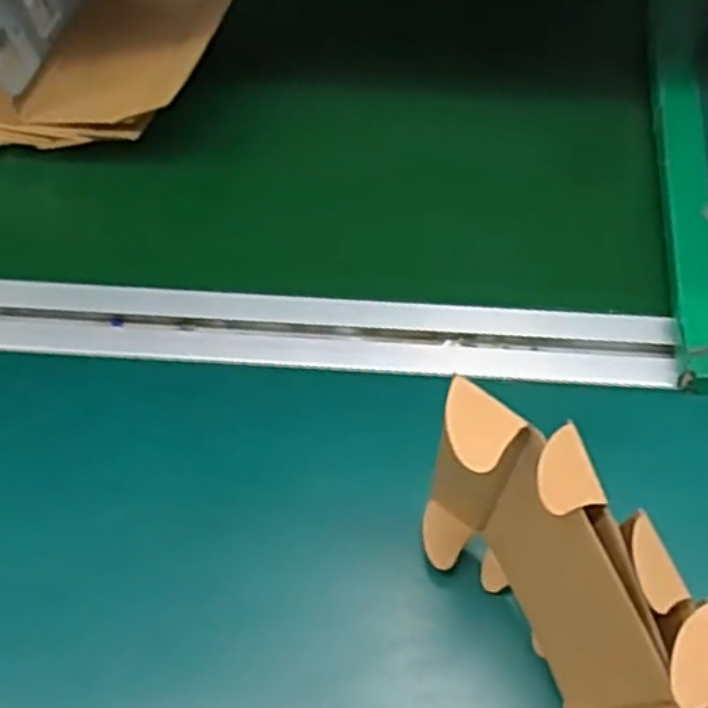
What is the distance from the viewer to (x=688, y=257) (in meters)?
0.407

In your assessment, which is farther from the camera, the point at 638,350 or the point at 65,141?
the point at 65,141

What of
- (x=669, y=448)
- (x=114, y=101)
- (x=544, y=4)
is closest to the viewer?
(x=669, y=448)

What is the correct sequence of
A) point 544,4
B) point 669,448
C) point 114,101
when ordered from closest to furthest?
point 669,448, point 114,101, point 544,4

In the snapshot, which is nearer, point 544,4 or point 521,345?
point 521,345

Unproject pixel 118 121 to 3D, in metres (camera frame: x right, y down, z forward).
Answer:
(-0.117, -0.116, 0.448)

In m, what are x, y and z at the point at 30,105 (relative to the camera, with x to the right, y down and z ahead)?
(-0.174, -0.135, 0.491)

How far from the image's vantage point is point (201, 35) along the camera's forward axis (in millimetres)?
475

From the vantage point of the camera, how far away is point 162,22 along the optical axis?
0.499m

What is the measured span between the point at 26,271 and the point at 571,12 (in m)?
0.565

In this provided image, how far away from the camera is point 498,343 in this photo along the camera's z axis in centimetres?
42.4

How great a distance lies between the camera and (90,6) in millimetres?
526

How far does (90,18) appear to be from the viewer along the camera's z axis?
0.519 m

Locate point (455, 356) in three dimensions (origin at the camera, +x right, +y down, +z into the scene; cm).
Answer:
(5.1, 0.1, 42.0)

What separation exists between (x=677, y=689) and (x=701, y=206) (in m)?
0.297

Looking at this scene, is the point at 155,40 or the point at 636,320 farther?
the point at 155,40

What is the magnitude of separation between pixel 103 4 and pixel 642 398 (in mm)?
383

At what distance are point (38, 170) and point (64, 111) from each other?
0.038 m

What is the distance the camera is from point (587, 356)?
1.345 feet

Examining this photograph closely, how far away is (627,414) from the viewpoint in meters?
0.395

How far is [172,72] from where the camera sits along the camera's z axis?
46.6 cm

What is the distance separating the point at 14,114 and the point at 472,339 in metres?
0.280

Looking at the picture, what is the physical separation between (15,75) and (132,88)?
6.6 cm
